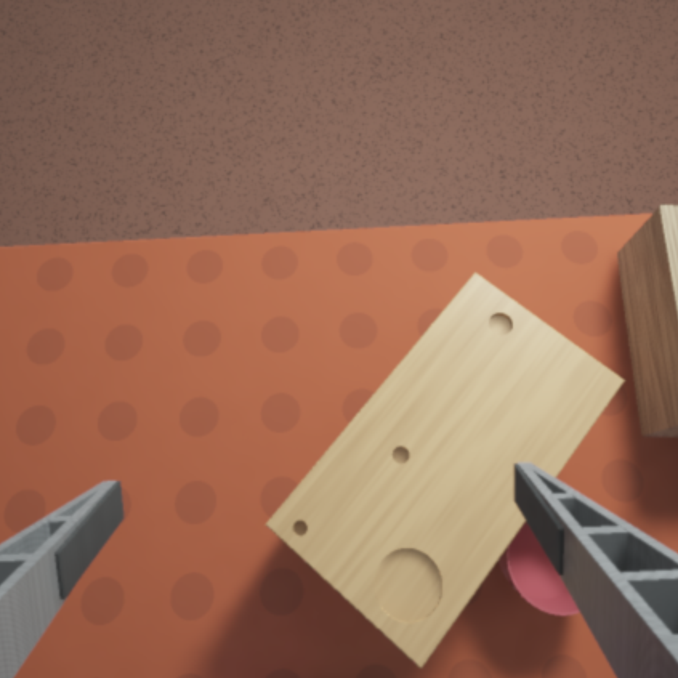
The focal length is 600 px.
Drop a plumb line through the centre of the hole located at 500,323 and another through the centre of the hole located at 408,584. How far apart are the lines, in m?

0.122

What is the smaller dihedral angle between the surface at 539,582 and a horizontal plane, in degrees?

0

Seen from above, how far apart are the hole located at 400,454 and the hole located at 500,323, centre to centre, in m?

0.077

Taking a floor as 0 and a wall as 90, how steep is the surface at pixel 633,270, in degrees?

90

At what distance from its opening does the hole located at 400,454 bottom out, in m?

0.004

